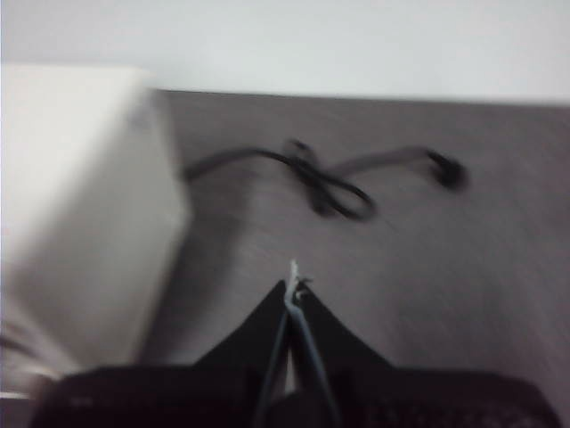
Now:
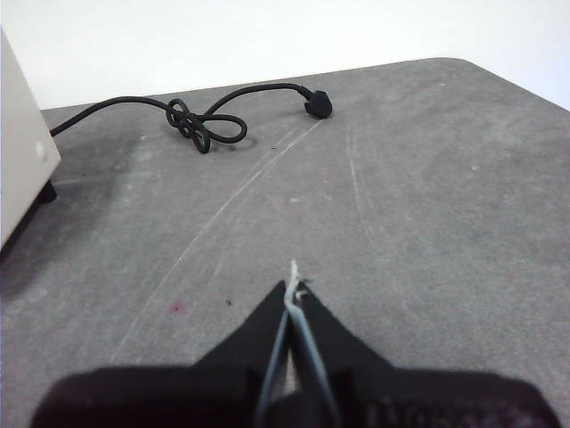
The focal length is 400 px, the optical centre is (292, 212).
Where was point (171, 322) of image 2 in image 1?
out of view
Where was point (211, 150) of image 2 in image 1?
[330, 212]
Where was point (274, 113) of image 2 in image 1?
[399, 164]
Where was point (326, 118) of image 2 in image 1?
[455, 185]
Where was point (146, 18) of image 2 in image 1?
[280, 16]
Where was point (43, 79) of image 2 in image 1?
[163, 60]
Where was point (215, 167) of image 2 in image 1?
[335, 244]
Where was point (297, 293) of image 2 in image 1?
on the gripper
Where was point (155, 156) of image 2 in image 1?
[274, 207]
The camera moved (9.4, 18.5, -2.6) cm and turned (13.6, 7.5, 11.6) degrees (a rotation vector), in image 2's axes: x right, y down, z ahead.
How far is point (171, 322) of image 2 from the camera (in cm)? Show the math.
Match in image 1: out of view, so can't triangulate
Estimated depth ≈ 27.0 cm
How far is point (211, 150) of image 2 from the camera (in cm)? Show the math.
Match in image 1: (330, 212)
Lens distortion: small
Corrected for the turn = (330, 212) rotated by (-13.6, -7.5, -11.6) degrees = (287, 305)
Shift in y = 305 - 150 = 155 px
Pixels from centre = 305 - 212 = 93 px
Depth = (focal length · move down - pixels from centre · move ahead) / shift = (400 · 18.5 - 93 · (-2.6)) / 155 = (7400 - (-241.8)) / 155 = 7641.8 / 155 = 49.3 cm
